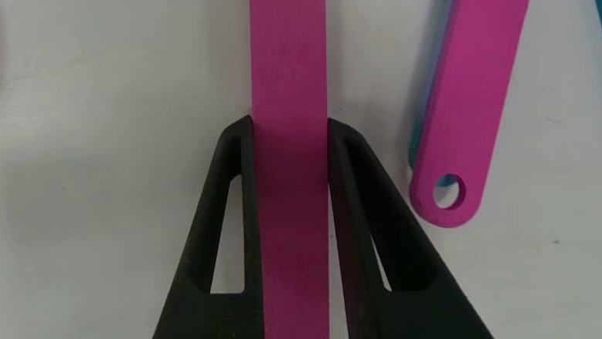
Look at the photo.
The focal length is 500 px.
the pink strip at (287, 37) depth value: 10.9 cm.
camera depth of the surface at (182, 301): 7.7 cm.
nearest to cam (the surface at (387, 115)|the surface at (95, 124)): The surface at (95, 124).
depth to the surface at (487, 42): 13.1 cm.
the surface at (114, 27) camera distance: 11.4 cm.
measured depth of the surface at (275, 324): 11.9 cm.
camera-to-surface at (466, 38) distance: 13.0 cm.
